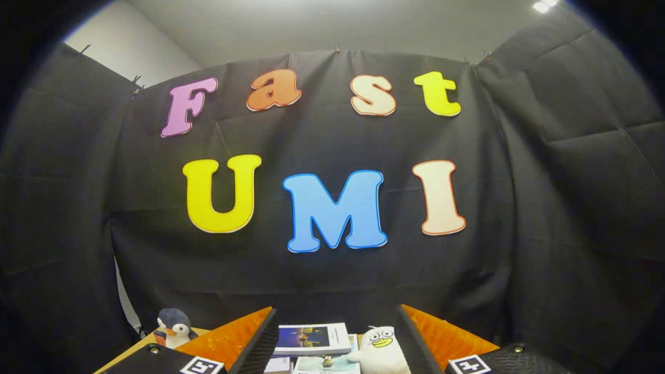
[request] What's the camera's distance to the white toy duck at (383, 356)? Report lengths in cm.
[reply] 40.1 cm
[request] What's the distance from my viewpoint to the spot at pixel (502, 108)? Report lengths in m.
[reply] 0.822 m
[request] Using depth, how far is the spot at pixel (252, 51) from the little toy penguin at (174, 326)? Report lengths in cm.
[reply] 221.6 cm
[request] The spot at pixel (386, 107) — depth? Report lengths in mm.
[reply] 901 mm
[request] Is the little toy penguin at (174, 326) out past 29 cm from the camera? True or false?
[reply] True
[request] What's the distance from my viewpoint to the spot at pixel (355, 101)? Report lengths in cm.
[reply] 91.1 cm
